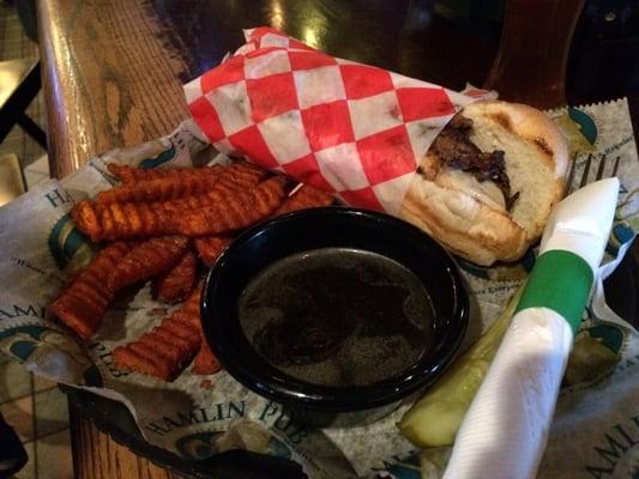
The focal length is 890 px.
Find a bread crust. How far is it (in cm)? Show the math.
Position in the image: (478, 208)
Endpoints: (439, 241), (553, 123)
Size in the image = √((553 - 439)² + (241 - 123)²) = 164 px
Real size ≈ 7.7 cm
Distance from the camera = focal length × real size / size in the image = 890 × 7.7 / 164 = 41.8 cm
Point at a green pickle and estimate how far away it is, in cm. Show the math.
Position in the image: (454, 389)
Endpoints: (415, 443), (522, 286)
Size in the image = √((522 - 415)² + (443 - 286)²) = 190 px
Real size ≈ 7.3 cm
Distance from the camera = focal length × real size / size in the image = 890 × 7.3 / 190 = 34.2 cm
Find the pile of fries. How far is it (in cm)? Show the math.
Position in the image: (169, 253)
Endpoints: (85, 339), (248, 164)
Size in the image = √((248 - 85)² + (339 - 164)²) = 239 px
Real size ≈ 10.9 cm
Distance from the camera = focal length × real size / size in the image = 890 × 10.9 / 239 = 40.6 cm
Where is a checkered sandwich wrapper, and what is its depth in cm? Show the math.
Position in the image: (321, 117)
Endpoints: (187, 84), (429, 144)
Size in the image = √((429 - 187)² + (144 - 84)²) = 249 px
Real size ≈ 12.6 cm
Distance from the camera = focal length × real size / size in the image = 890 × 12.6 / 249 = 45.0 cm
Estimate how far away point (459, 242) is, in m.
0.42
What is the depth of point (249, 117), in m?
0.46
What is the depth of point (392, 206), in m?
0.44
